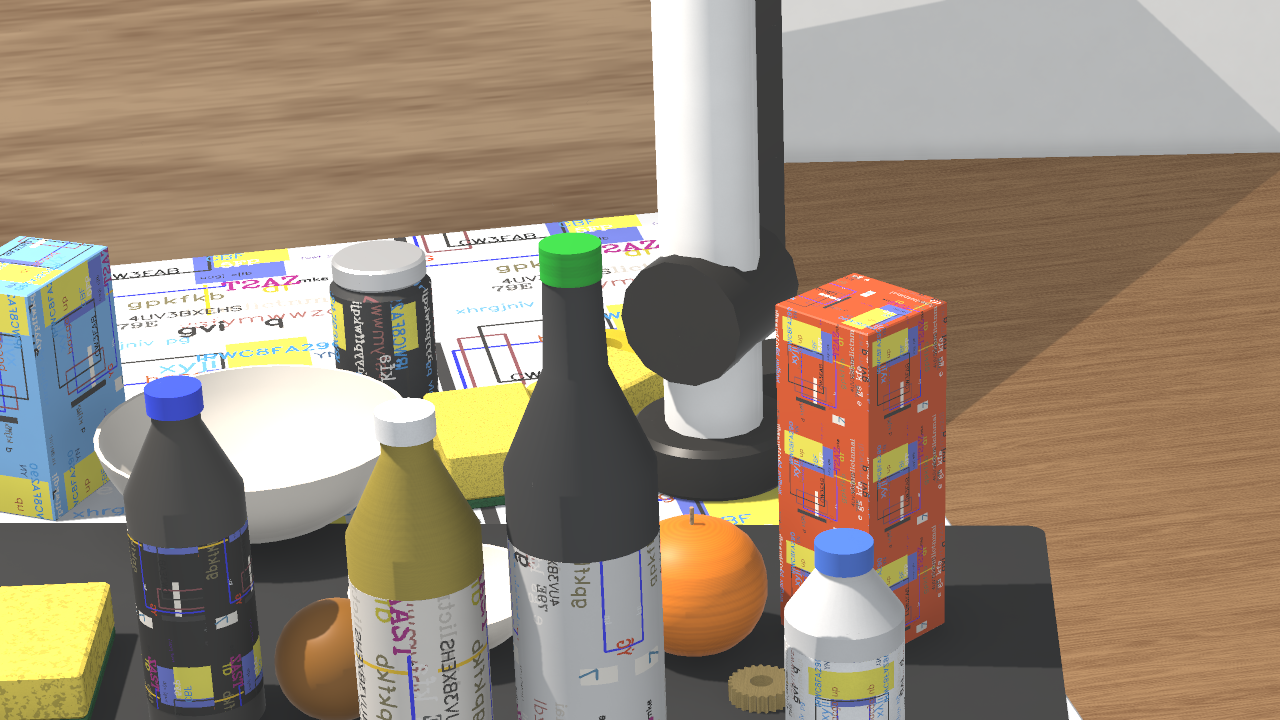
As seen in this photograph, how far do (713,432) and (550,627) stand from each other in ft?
1.341

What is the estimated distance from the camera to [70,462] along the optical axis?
69.78 inches

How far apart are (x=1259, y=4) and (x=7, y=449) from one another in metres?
3.692

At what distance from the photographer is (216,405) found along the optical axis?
5.984 ft

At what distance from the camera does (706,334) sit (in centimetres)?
171.7

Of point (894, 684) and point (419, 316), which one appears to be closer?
point (894, 684)

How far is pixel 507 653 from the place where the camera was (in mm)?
1584

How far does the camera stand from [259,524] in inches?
65.91

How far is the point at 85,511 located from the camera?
1778mm

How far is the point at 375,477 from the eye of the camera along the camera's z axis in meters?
1.371

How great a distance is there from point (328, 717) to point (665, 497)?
13.39 inches

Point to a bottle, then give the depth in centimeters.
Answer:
(582, 518), 134.4 centimeters

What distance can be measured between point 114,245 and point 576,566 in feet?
3.058

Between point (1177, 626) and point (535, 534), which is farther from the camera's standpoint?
point (1177, 626)

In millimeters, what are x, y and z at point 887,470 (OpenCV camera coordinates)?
(135, 60, 1524)

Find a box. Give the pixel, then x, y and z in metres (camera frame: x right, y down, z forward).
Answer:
[865,435], at (0.121, 0.041, 1.506)

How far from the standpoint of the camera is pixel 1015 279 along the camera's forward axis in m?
4.610

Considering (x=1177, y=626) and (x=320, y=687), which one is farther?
(x=1177, y=626)

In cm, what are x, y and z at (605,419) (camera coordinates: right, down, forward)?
(-1.7, 2.9, 134.4)
